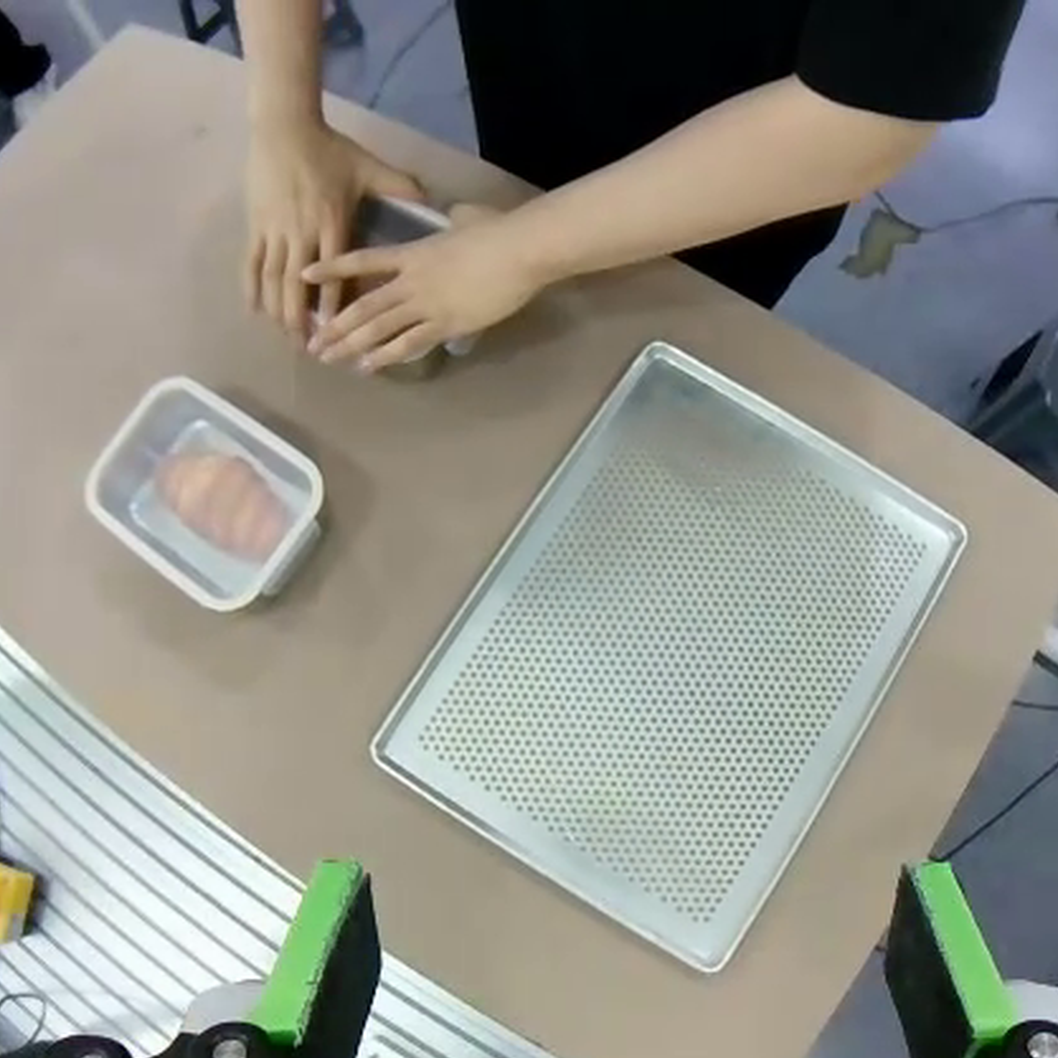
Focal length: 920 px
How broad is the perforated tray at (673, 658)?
0.311 metres

